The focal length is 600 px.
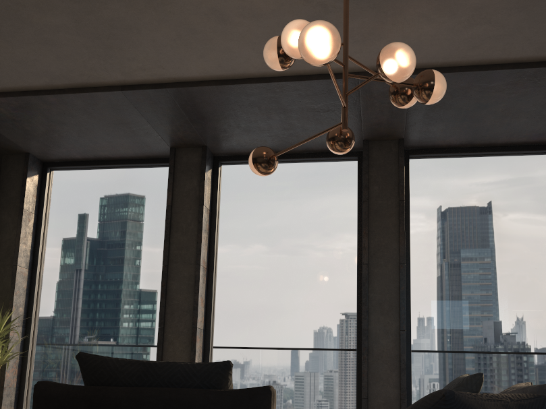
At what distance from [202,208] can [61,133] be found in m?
1.52

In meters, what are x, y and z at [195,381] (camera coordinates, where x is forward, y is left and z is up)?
(1.80, 0.24, -0.55)

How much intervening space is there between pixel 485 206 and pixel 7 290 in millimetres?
4766

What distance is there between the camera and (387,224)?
5.49 meters

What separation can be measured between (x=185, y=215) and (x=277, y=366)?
172cm

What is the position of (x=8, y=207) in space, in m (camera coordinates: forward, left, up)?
(6.24, 2.73, -0.04)

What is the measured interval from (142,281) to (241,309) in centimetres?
108

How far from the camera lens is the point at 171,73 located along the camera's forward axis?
189 inches

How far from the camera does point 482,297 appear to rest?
540 cm

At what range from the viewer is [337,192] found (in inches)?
234

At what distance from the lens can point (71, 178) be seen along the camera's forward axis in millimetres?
6523

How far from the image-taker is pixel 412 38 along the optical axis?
4226 millimetres

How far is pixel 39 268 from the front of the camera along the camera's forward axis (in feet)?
20.6

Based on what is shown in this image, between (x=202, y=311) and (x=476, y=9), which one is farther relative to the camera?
(x=202, y=311)

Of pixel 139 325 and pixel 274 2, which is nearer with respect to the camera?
pixel 274 2

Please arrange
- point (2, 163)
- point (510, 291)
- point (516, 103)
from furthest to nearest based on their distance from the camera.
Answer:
point (2, 163), point (510, 291), point (516, 103)

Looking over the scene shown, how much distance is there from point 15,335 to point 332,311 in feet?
10.4

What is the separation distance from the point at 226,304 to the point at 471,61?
308 cm

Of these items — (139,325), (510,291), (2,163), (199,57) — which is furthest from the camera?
(2,163)

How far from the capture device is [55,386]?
184 centimetres

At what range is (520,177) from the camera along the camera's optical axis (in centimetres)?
568

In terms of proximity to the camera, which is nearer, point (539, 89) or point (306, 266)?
point (539, 89)

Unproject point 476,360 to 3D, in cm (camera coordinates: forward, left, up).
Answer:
(524, -184, -141)
